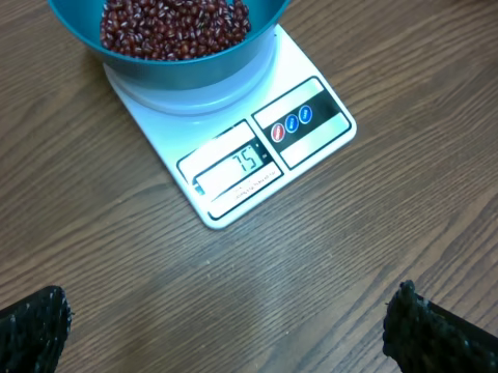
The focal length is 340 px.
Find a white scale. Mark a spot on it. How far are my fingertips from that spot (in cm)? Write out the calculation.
Where the fingertips would meet: at (230, 306), depth ≈ 9.5 cm
White scale: at (240, 133), depth ≈ 27.1 cm
Forward = object depth - fingertip depth = 27.1 - 9.5 = 17.6 cm
Right of the fingertips ≈ 0.6 cm
Down from the fingertips ≈ -7.7 cm
Total distance = √(forward² + right² + down²) = √(17.6² + 0.6² + (-7.7)²) = 19.2 cm
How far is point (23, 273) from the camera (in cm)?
26.0
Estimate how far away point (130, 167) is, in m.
0.28
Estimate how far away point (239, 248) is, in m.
0.27
